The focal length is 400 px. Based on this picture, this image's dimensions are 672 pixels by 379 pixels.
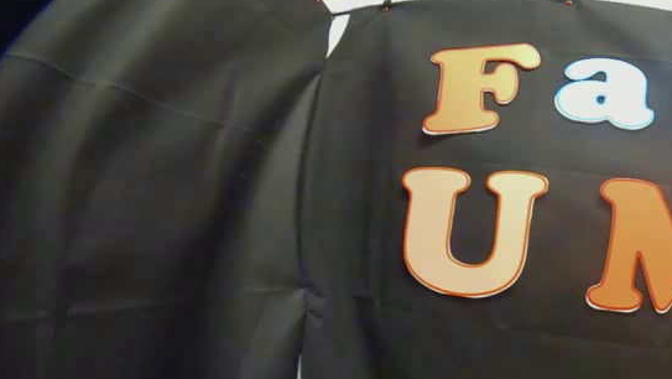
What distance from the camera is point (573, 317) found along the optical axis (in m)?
0.553

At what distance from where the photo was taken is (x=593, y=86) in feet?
2.072

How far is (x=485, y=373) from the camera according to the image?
0.611 meters

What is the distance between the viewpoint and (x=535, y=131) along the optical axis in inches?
26.19

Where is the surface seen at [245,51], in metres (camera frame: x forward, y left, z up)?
(0.715, 0.201, 0.303)

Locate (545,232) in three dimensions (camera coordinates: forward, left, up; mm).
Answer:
(612, -358, -76)

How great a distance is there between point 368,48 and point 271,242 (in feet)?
1.707

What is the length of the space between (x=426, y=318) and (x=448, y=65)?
590 mm

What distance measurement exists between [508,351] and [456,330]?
108mm

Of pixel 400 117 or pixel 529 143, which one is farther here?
pixel 400 117

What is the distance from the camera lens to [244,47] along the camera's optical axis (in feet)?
2.327

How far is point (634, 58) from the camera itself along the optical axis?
607mm

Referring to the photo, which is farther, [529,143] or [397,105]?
[397,105]

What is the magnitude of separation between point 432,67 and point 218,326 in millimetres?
706

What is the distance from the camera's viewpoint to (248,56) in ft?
2.371

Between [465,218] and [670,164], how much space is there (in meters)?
0.404

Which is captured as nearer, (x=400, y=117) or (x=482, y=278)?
(x=482, y=278)

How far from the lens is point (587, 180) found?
0.597m

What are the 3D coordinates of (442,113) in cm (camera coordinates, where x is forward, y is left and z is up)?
(76.7, -19.7, 17.6)

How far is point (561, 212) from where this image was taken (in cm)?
60.6

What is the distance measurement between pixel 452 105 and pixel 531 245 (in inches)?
13.94
